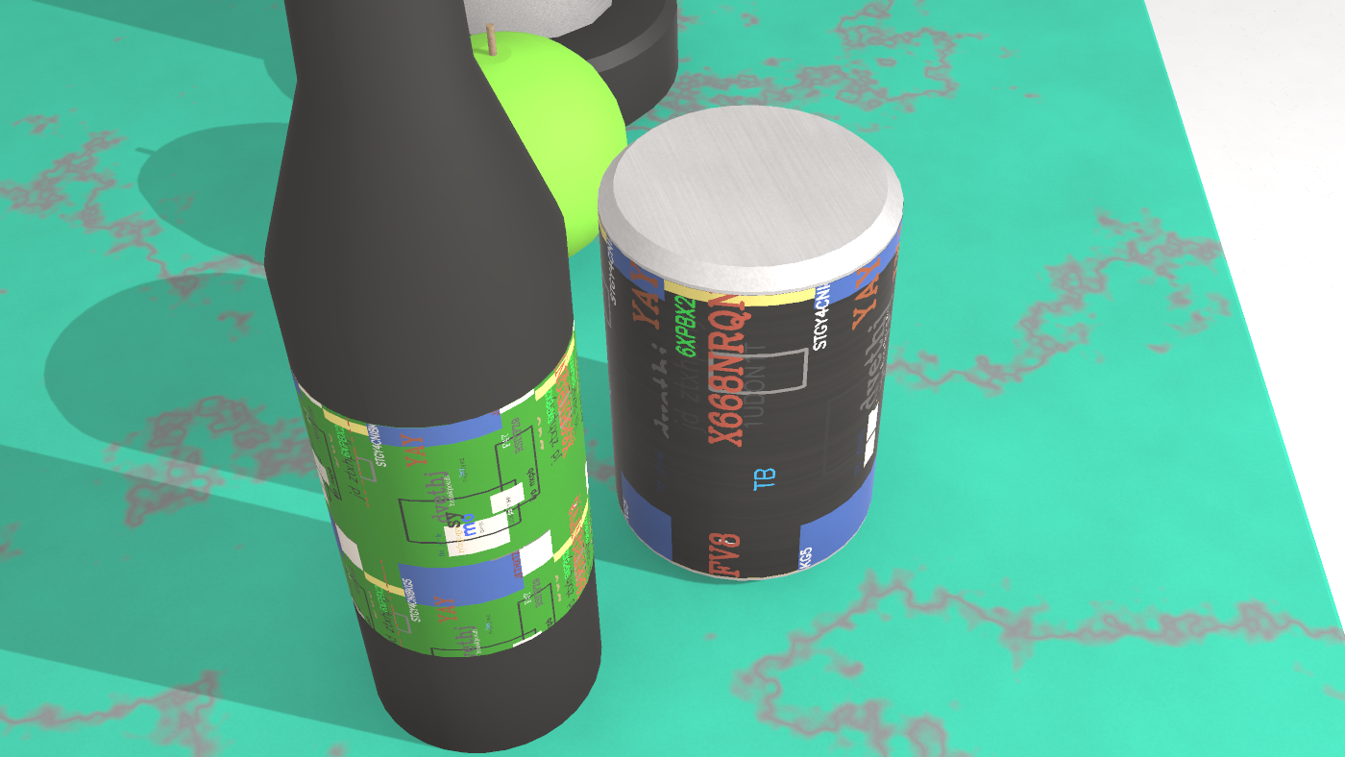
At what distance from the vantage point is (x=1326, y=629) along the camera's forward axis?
0.392 metres

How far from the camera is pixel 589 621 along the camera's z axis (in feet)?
1.202

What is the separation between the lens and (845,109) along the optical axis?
0.576m

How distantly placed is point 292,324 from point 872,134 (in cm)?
32.7

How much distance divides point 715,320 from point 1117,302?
204mm

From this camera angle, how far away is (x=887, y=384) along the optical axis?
46.3 cm

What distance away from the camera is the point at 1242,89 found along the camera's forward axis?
1725mm

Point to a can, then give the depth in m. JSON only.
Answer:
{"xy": [747, 334], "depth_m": 0.341}

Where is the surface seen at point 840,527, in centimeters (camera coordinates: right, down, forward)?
(4.5, 4.1, 40.2)

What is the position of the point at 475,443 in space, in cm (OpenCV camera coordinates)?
(-3.9, 1.3, 29.6)

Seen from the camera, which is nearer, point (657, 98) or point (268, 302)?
point (268, 302)

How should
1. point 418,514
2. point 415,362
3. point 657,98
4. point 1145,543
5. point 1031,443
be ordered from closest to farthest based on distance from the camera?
point 415,362 → point 418,514 → point 1145,543 → point 1031,443 → point 657,98

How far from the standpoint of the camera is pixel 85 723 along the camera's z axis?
377 mm

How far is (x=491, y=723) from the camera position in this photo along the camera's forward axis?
1.184ft

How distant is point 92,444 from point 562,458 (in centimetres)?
20.1

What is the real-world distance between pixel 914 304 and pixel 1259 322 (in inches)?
41.60

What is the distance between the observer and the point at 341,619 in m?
0.400

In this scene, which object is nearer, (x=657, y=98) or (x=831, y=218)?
(x=831, y=218)
